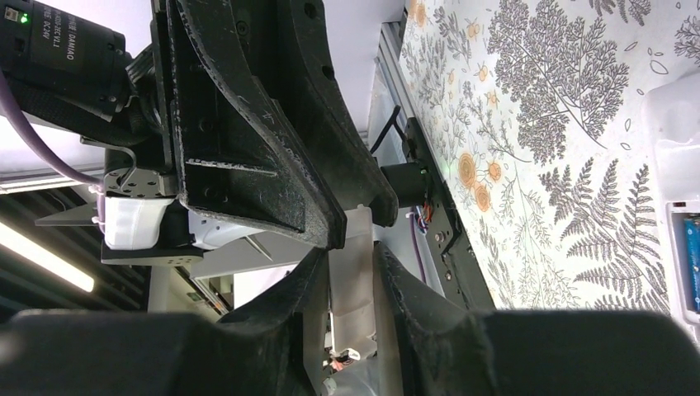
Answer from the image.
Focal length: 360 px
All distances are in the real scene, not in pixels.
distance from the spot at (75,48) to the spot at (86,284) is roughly 3584 millimetres
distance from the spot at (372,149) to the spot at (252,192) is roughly 585 millimetres
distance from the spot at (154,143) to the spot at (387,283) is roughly 221 millimetres
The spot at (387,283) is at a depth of 99 millimetres.
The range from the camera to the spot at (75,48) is 182 millimetres.
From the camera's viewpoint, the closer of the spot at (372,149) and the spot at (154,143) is the spot at (154,143).
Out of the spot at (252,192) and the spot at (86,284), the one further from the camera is the spot at (86,284).
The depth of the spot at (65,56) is 179 millimetres.
